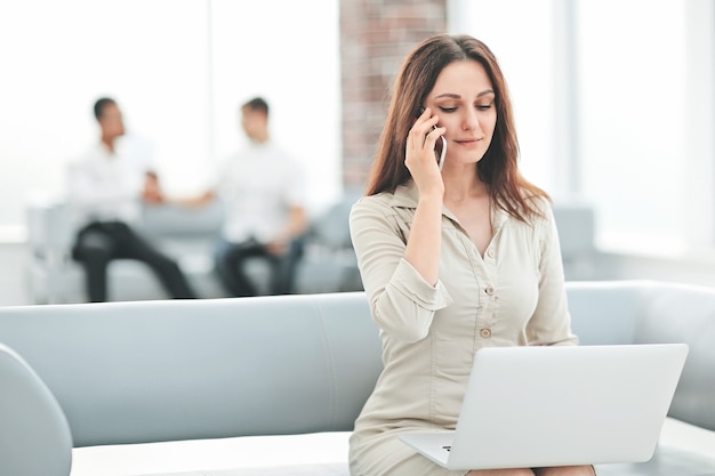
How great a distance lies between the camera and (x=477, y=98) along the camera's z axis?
410 centimetres

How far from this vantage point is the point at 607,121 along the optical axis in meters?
11.6

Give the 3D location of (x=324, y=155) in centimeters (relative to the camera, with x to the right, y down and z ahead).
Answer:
(-26, -65, 1494)

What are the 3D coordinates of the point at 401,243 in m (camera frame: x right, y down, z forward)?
(0.09, 0.01, 4.01)

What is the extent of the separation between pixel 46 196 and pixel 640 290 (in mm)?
8779

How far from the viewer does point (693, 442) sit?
6844 millimetres

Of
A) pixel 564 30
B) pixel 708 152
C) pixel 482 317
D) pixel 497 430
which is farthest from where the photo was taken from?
pixel 564 30

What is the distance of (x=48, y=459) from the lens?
3.74 metres

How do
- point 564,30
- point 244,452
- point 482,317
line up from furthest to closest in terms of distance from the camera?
point 564,30 → point 244,452 → point 482,317

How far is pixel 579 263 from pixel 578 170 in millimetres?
1595

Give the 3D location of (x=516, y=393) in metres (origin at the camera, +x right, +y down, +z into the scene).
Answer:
(0.28, 0.27, 3.35)

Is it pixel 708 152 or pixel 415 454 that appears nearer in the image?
pixel 415 454

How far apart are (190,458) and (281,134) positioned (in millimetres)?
8311

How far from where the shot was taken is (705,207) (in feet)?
32.6

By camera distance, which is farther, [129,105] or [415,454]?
[129,105]

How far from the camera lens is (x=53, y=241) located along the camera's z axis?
416 inches

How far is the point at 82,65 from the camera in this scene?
14079mm

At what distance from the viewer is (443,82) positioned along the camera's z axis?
4080 millimetres

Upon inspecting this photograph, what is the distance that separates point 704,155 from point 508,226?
5.82 metres

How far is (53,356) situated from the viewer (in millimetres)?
4191

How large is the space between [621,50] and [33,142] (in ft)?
15.8

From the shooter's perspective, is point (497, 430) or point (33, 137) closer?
point (497, 430)

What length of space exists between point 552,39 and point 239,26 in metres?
3.32
